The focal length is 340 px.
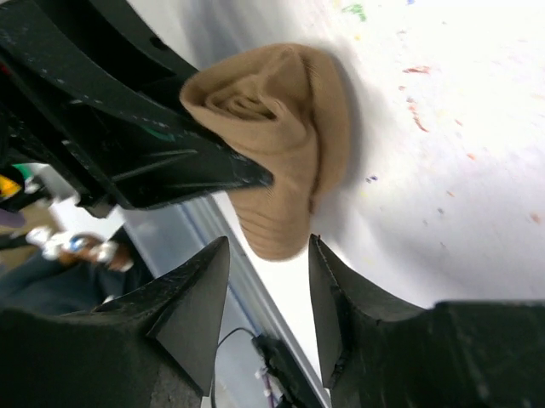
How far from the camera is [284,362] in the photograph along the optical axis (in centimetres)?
34.5

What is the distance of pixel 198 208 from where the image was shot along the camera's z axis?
346mm

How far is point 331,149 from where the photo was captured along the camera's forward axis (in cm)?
14.4

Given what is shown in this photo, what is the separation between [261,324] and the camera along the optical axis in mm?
365

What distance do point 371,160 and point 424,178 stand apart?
0.082ft

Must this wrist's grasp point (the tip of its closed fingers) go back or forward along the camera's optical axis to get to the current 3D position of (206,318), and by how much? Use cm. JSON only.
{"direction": "back", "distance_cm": 4.3}

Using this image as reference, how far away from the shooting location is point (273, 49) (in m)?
0.14

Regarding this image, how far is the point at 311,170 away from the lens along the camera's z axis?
0.15 m

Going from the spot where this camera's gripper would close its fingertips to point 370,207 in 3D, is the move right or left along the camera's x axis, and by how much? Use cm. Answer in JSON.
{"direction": "right", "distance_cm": 4.9}

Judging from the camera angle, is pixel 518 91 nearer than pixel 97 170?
Yes

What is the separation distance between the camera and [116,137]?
0.530ft

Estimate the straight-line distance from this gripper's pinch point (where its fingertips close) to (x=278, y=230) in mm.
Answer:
19

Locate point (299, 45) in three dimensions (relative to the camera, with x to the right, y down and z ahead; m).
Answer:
(0.008, -0.062, 0.132)

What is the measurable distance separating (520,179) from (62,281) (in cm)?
140.0

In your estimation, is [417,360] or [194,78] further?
[194,78]

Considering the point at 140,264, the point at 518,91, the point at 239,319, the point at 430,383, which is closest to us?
the point at 430,383

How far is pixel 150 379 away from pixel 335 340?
1.59 inches

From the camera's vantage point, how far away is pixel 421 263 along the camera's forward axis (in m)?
0.15

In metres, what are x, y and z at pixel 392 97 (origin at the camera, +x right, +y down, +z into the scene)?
(0.043, -0.040, 0.127)

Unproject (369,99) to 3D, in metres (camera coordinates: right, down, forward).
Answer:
(0.036, -0.042, 0.135)

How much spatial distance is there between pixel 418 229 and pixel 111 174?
0.482 feet

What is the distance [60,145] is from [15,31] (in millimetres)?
50

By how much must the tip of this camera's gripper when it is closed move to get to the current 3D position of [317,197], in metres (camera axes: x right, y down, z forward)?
(0.023, -0.021, 0.012)

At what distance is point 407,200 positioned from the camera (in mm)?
143

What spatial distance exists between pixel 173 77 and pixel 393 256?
0.14 metres

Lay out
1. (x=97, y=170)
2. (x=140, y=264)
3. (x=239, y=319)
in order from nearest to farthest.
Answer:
(x=97, y=170), (x=239, y=319), (x=140, y=264)

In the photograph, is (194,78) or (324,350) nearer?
(324,350)
